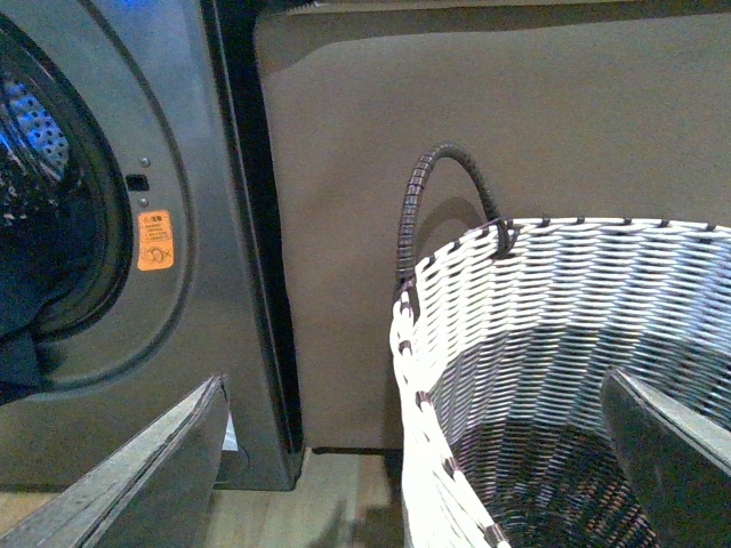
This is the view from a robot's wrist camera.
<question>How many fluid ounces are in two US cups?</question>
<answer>Two US cups hold 16 US fluid ounces.</answer>
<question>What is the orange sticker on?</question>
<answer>The front of the grey washing machine</answer>
<question>In terms of depth, which comes first from the camera: the washing machine seen at (194, 136) or the white wicker basket seen at (547, 344)?</question>
<answer>It's the washing machine.</answer>
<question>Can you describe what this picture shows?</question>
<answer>A woven white and black basket with a dark handle stands in front of a grey panel, near a grey front-loading washing machine with dark blue fabric in its round opening, with gripper fingers at the lower edges.</answer>
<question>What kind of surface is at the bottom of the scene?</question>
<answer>A light wood-look floor</answer>
<question>Tell me the distance between the camera and the spot at pixel (537, 35). Measure in cm.</question>
<answer>The spot at pixel (537, 35) sits about 34.8 centimetres away.</answer>
<question>Is the spot at pixel (473, 69) in excess of 60 centimetres from the lens? Reply YES or NO.</question>
<answer>NO.</answer>
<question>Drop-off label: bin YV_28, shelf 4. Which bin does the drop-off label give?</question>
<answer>The label gives bin YV_28.</answer>
